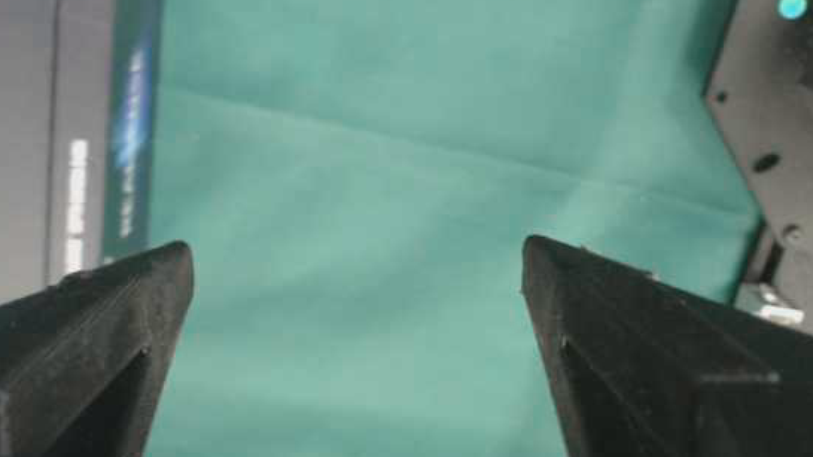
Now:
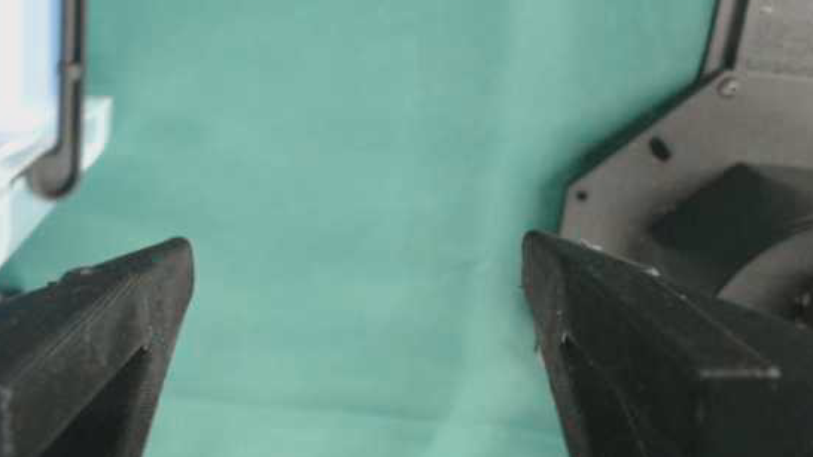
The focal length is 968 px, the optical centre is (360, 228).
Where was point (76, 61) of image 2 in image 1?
out of view
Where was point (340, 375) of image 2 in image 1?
[486, 112]
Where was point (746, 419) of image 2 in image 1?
on the gripper
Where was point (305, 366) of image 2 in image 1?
[452, 98]
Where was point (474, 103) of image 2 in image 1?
out of view
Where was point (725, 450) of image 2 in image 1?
on the gripper
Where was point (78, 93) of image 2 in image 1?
out of view
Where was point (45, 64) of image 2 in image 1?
out of view
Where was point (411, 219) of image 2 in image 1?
out of view
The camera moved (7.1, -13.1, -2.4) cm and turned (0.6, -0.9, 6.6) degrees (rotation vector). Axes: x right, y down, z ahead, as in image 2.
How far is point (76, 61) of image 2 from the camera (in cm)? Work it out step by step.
Same point in image 1: out of view, so can't triangulate
Depth by eye ≈ 33.5 cm
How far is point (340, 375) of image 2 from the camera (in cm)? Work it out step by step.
Same point in image 1: (486, 112)
Lens distortion: small
Corrected for the turn = (486, 112) rotated by (-0.6, 0.9, -6.6) degrees = (488, 107)
Shift in y = 107 − 375 = -268 px
Pixels from centre = 107 − 228 = -121 px
Depth = (focal length × move down − pixels from centre × move ahead) / shift = (968 × (-13.1) − (-121) × (-2.4)) / (-268) = (-12680.8 − 290.4) / (-268) = -12971.2 / (-268) = 48.4 cm
